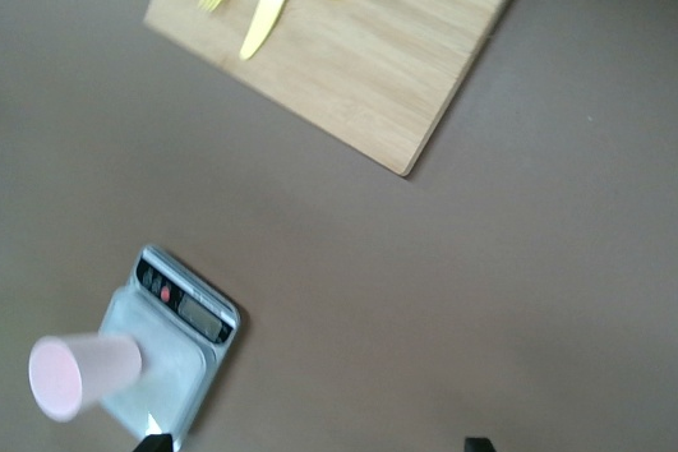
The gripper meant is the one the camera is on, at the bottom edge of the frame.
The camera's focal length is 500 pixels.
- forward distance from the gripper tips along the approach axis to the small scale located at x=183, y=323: 36.5 cm
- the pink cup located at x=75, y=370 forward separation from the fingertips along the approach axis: 29.0 cm
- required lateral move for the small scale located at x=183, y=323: left
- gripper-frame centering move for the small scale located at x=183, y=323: 17.1 cm left and 4.2 cm down
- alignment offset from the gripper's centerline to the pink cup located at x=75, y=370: 24.7 cm left and 7.0 cm down
